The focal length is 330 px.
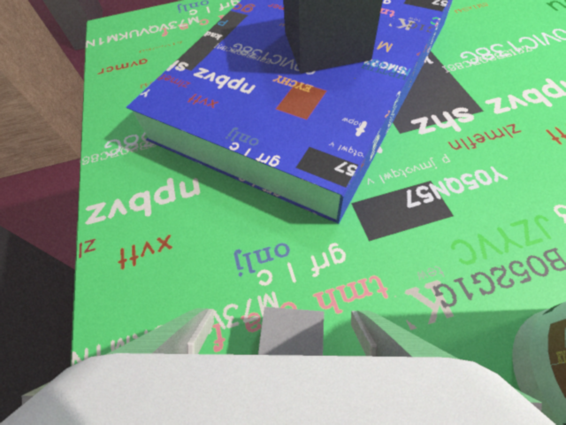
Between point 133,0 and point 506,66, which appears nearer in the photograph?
point 506,66

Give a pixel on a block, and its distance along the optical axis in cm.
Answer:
(292, 332), 15.5 cm

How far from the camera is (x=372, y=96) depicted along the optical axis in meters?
0.215

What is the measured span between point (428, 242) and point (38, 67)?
129.9 centimetres

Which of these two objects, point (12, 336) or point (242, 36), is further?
point (12, 336)

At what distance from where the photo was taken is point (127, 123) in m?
0.265

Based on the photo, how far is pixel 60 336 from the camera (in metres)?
0.654

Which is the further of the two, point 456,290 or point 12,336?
point 12,336

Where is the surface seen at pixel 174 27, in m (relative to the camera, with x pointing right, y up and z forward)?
(-0.109, 0.186, 0.331)

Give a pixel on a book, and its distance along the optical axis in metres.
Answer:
(283, 111), 0.214 metres

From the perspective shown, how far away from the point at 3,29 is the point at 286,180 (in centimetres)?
116.4

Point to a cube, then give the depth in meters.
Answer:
(331, 32), 0.209 meters

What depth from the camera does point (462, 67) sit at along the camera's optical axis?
10.74 inches

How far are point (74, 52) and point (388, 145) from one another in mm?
1748

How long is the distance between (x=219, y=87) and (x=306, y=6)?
76mm

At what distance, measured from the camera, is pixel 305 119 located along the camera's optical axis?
209 millimetres

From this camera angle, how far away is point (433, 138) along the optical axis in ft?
0.776

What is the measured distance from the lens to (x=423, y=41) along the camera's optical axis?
24.1 cm

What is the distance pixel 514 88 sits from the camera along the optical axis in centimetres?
25.7

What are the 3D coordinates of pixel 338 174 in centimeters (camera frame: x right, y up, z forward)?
(3.1, 2.1, 18.5)
